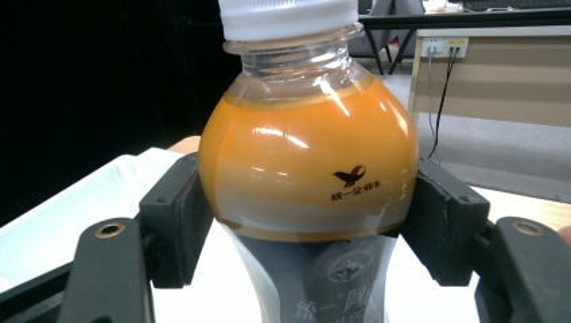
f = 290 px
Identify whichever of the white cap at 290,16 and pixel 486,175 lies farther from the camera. pixel 486,175
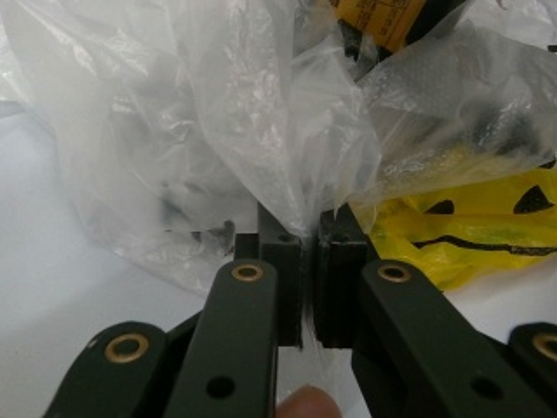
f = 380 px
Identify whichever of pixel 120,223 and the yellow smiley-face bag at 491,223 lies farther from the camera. the yellow smiley-face bag at 491,223
